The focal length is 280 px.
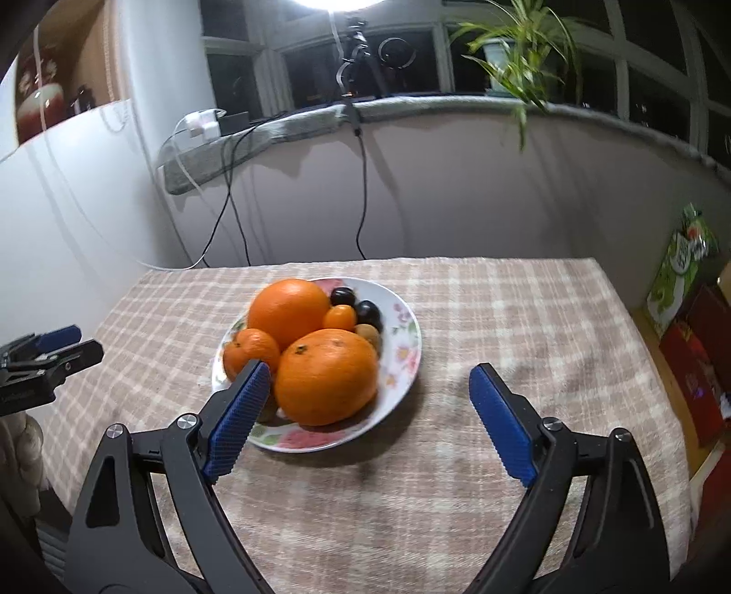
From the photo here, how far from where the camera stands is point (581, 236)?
423 mm

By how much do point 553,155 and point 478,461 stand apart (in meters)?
0.452

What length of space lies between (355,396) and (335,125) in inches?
15.19

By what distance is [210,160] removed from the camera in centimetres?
44.1

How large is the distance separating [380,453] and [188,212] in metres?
0.625

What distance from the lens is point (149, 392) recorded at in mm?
229

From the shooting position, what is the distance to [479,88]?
0.836 metres

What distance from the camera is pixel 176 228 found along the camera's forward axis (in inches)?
22.28

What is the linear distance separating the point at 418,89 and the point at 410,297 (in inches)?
41.10

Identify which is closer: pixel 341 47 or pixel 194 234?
pixel 341 47

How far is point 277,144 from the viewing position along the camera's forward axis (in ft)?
1.377

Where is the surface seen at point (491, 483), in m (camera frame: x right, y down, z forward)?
(0.080, 0.125, 0.135)

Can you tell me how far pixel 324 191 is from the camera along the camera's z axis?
0.467m

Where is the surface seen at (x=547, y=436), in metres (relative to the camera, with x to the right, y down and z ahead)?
(0.053, 0.043, 0.062)

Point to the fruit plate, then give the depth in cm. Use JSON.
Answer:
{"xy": [407, 357], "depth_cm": 20.3}

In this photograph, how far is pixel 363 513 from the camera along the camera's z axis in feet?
0.444

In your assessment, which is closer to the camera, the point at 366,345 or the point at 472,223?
the point at 366,345

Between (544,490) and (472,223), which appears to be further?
(472,223)
